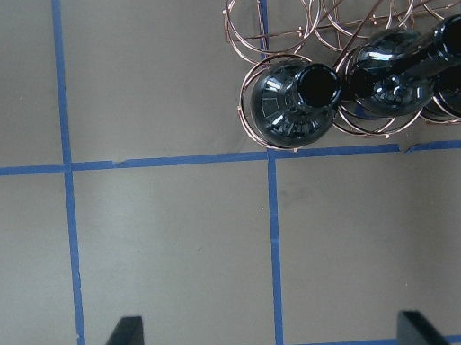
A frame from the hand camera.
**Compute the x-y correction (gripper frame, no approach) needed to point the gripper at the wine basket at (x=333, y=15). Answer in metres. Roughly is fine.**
0.10 metres right, 0.21 metres up

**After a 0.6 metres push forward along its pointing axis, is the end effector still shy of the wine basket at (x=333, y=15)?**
no

